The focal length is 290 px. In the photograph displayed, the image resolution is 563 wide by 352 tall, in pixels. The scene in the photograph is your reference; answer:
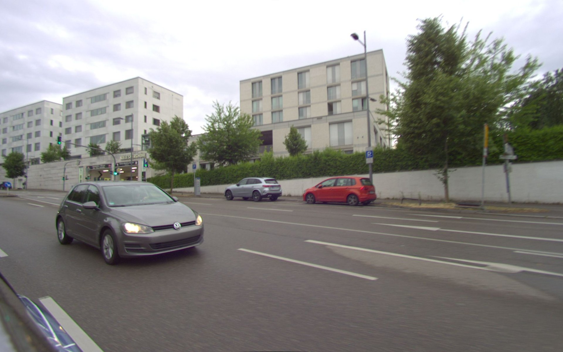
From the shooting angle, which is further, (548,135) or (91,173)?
(91,173)

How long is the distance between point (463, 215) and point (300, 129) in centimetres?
2886

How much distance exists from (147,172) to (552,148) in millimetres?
50321

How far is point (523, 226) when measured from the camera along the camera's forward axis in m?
8.28

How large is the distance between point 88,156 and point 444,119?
63.1 m

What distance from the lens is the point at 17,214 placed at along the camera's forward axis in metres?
12.6

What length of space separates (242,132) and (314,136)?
9941 millimetres

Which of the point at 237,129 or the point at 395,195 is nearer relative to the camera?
the point at 395,195

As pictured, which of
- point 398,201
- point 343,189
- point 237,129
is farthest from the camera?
point 237,129

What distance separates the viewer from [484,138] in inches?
481

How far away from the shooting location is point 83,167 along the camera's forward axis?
57673 millimetres

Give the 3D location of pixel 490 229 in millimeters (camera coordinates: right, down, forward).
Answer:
(5727, 1418, 7842)

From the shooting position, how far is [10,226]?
9449 mm

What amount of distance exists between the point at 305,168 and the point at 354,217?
48.4ft

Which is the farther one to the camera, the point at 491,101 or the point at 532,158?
the point at 532,158

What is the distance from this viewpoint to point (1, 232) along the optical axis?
841cm

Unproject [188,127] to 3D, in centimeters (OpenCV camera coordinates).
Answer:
(-896, -470, 2972)

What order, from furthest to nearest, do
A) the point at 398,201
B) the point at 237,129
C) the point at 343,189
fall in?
the point at 237,129, the point at 398,201, the point at 343,189

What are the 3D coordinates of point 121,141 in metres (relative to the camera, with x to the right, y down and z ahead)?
(-32.14, -6.82, 60.54)

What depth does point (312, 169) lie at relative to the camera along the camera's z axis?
2473 cm

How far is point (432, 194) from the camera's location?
62.0 feet

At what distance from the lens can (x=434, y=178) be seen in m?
18.9

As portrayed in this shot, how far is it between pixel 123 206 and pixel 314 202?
11909 mm
